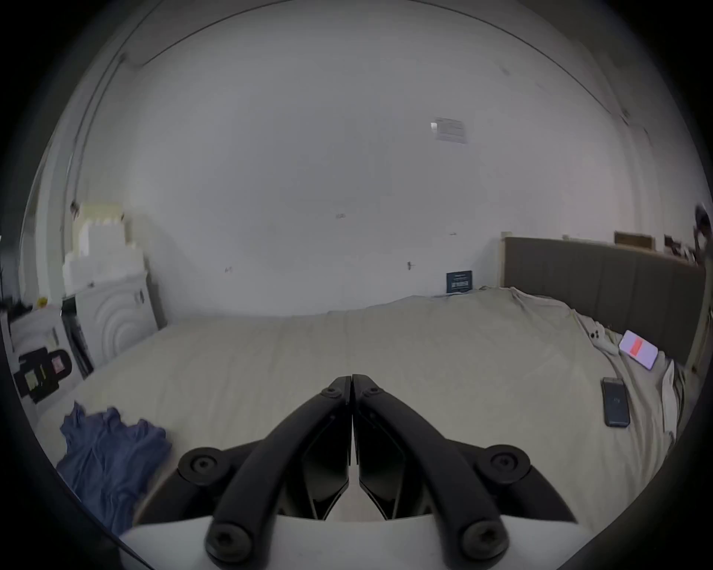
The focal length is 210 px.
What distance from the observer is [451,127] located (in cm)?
96.3

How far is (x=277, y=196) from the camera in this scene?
0.961 m

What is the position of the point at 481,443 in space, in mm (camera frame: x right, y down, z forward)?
(213, 269, 251)

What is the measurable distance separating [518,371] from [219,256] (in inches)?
52.35

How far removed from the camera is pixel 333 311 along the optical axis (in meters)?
1.078

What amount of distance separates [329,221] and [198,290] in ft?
2.804

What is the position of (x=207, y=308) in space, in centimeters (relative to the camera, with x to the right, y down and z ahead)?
(-86.4, 13.0, 102.0)

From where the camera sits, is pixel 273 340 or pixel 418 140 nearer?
pixel 273 340

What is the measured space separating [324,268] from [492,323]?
796 millimetres

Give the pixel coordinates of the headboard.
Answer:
(601, 285)

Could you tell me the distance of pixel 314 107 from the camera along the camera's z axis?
0.876 metres

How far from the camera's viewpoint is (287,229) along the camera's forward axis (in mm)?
1000

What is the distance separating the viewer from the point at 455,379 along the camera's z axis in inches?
16.95

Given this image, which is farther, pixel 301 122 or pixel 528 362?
pixel 301 122

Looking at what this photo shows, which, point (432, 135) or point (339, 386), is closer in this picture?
point (339, 386)

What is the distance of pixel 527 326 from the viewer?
53.9 centimetres

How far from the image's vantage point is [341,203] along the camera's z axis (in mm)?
1005

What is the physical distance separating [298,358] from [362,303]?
1.773 ft

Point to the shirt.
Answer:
[107, 452]
